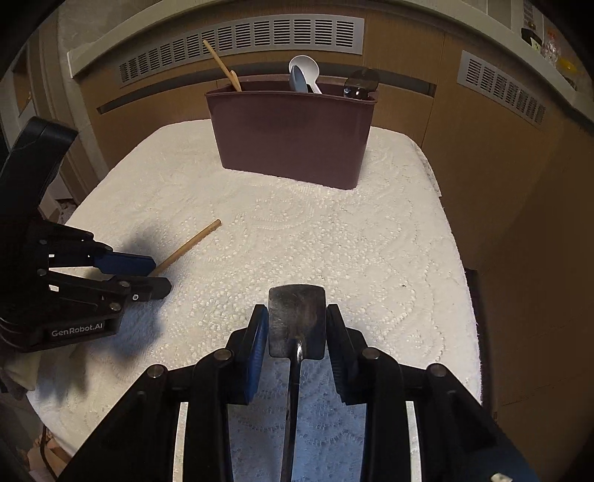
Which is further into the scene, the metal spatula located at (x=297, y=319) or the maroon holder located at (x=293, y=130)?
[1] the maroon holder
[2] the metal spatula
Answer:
[1]
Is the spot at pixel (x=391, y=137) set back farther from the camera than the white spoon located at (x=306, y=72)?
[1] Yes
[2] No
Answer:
[1]
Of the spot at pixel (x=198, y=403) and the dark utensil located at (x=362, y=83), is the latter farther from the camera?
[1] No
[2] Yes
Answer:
[2]
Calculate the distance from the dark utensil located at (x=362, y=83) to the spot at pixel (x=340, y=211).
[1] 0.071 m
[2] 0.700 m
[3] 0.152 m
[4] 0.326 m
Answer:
[3]
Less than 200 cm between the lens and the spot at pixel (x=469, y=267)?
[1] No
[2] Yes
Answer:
[2]
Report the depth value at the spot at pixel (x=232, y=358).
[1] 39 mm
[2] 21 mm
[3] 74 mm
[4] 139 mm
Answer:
[3]
